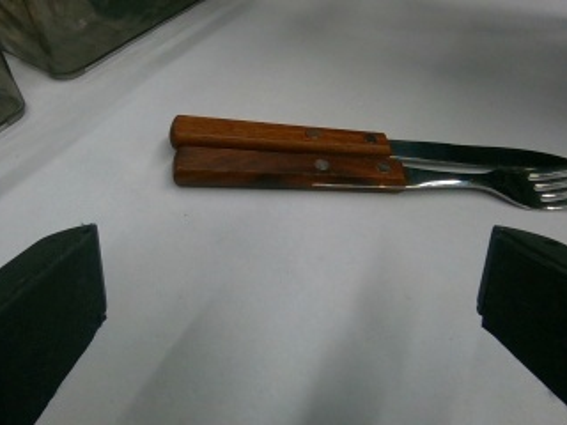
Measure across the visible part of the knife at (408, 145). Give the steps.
True span ≈ 18.3 cm
Opposite edges: (170, 131), (554, 155)
Span in pixels = √((554 − 170)² + (155 − 131)²) = 385 px
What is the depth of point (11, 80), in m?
0.17
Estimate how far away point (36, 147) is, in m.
0.17
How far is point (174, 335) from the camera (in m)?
0.12
